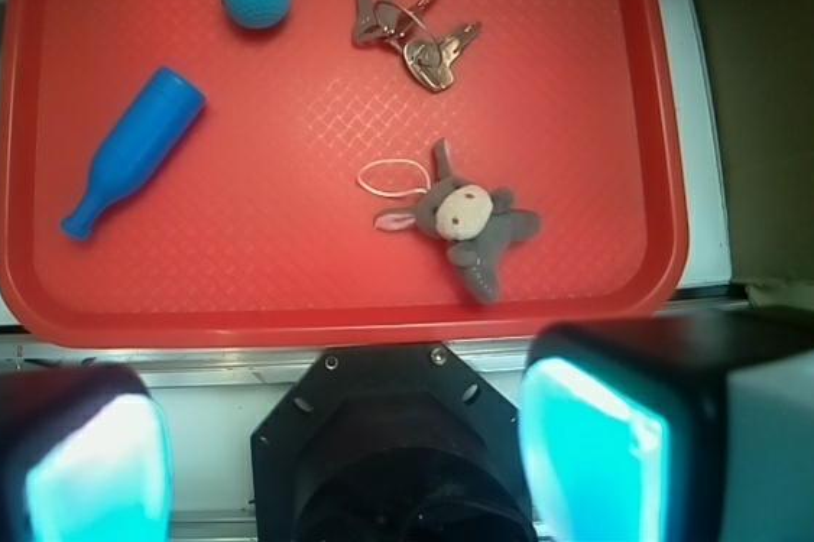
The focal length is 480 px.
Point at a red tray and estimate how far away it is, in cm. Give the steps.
Pixel: (327, 318)
Edge pixels: (1, 111), (670, 92)
Size in pixels = sqrt((670 - 1)^2 + (111 - 92)^2) = 669 px
True size: about 40.3 cm
Distance from the camera = focal length * true size / size in pixels = 480 * 40.3 / 669 = 28.9 cm
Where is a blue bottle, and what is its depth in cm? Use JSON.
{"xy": [135, 152], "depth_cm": 25.7}
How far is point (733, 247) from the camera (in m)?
0.30
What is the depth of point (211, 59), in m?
0.29
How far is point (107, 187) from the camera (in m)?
0.26
